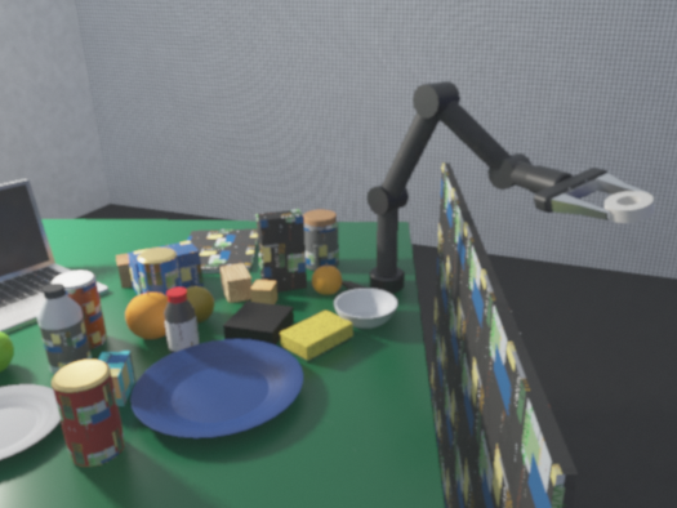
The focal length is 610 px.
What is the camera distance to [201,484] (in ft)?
2.515

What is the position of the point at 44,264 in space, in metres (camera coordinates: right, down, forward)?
(-0.618, 0.024, 1.357)

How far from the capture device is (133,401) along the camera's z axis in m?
0.890

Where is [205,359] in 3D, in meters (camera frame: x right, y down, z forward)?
(-0.211, 0.170, 1.007)

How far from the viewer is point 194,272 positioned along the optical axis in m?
1.258

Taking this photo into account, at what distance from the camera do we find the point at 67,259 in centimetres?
142.0

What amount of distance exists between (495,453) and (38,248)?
3.384ft

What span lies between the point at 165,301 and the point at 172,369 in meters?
0.143

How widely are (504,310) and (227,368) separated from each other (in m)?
0.450

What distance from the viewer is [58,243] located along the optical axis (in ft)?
4.968

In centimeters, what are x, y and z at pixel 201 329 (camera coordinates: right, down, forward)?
(-24.1, 13.5, 111.7)

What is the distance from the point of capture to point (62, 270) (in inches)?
52.74

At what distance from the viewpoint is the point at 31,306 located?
119.1 centimetres

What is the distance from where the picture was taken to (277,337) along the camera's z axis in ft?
3.490

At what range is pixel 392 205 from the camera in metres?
1.156

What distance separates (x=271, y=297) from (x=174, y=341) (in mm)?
220

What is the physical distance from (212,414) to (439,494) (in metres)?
0.343
